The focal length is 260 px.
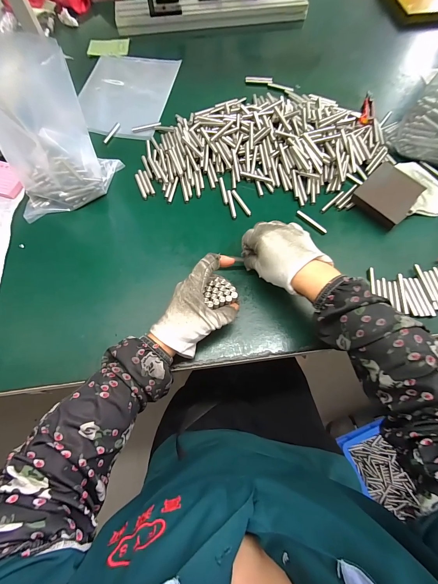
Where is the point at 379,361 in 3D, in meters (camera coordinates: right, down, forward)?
(0.154, 0.067, 0.251)

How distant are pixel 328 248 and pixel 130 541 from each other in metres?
0.420

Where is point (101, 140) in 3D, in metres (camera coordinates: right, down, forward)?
(-0.235, -0.304, 0.527)

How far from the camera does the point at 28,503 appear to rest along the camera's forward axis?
0.213m

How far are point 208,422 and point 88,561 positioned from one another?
297 mm

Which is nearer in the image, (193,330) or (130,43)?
(193,330)

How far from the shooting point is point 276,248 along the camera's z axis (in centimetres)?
30.9

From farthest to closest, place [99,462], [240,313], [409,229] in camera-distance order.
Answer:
[409,229], [240,313], [99,462]

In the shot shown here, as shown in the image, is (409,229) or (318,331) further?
(409,229)

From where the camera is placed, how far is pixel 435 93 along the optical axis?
0.422 metres

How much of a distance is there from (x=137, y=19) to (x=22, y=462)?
955mm

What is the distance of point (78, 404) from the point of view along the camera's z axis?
0.265m

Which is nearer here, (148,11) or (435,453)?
(435,453)

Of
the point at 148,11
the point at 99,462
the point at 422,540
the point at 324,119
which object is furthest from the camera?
the point at 148,11

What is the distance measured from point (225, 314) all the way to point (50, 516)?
232 mm

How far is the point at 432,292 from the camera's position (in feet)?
1.216

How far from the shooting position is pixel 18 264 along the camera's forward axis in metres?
0.411

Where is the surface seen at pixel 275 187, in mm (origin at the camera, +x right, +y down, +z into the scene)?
(100, -185, 463)

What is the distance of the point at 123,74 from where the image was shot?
2.014 ft

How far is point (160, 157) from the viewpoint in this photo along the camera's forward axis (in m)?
0.490

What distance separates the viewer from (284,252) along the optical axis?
0.303m

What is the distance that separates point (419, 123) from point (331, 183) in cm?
17.1

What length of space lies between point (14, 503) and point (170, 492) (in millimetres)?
131
